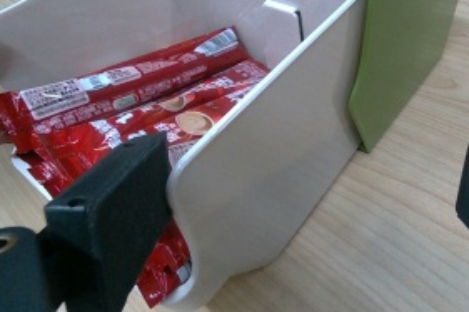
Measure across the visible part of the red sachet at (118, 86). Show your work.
Actual size ≈ 13.4 cm
Edges: (6, 124), (242, 46)
Size in the image = √((242 - 6)² + (124 - 46)²) = 249 px
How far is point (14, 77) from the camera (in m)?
0.17
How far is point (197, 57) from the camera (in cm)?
21.7
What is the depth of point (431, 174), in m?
0.21
